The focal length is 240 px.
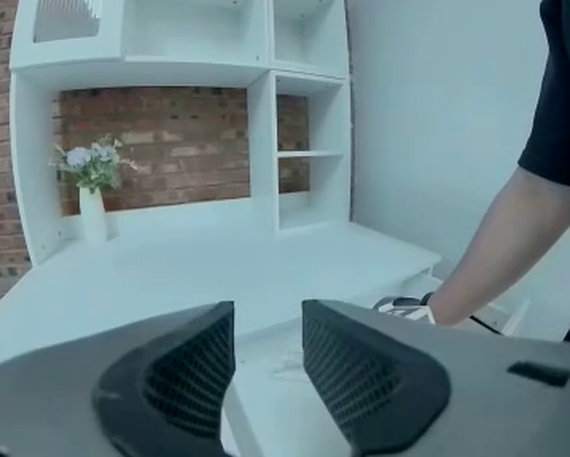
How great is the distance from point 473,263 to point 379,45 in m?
1.12

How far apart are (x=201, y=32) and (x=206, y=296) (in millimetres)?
874

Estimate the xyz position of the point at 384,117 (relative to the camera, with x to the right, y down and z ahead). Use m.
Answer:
(0.476, -0.508, 1.009)

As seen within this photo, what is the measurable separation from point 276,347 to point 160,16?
106.9cm

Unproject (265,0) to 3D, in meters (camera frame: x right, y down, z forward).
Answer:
(-0.051, -0.678, 0.526)

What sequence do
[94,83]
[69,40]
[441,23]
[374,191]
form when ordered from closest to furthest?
[69,40]
[94,83]
[441,23]
[374,191]

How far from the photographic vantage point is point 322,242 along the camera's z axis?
28.36 inches

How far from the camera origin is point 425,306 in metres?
0.28

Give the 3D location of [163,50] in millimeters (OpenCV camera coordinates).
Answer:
(-422, -605, 627)

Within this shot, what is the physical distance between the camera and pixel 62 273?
47.0 cm

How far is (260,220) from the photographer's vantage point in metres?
0.86

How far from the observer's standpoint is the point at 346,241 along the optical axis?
2.388 feet

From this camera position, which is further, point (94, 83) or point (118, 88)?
point (118, 88)

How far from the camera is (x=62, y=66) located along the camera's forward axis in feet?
1.20

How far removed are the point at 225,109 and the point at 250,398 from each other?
0.92m

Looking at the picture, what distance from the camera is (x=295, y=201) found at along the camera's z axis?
40.71 inches

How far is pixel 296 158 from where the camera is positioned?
107.3 cm

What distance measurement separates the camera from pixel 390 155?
103.3cm

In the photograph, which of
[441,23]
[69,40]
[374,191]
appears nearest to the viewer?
[69,40]

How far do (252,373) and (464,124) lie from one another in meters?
0.98

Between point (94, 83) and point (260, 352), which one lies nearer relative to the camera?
point (260, 352)

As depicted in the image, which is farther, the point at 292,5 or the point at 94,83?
the point at 292,5

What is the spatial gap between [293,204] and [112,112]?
80.7 cm
